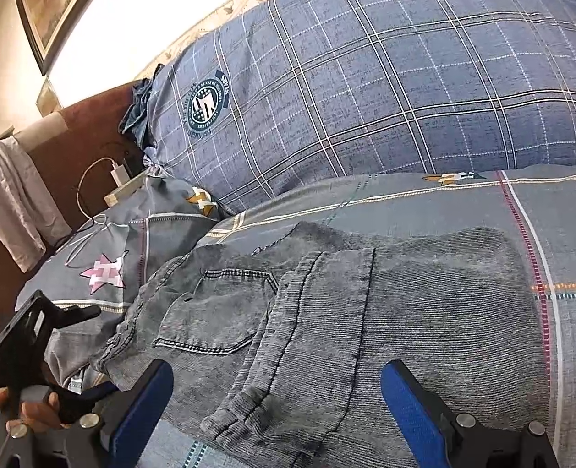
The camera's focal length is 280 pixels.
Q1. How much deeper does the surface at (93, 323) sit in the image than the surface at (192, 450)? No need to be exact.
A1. 179 mm.

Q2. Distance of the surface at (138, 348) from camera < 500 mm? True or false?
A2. True.

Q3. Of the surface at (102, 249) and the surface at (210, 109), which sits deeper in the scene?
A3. The surface at (210, 109).

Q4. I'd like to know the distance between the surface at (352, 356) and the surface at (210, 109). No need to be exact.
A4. 581 mm.

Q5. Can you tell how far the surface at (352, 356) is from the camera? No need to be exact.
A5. 158 mm.

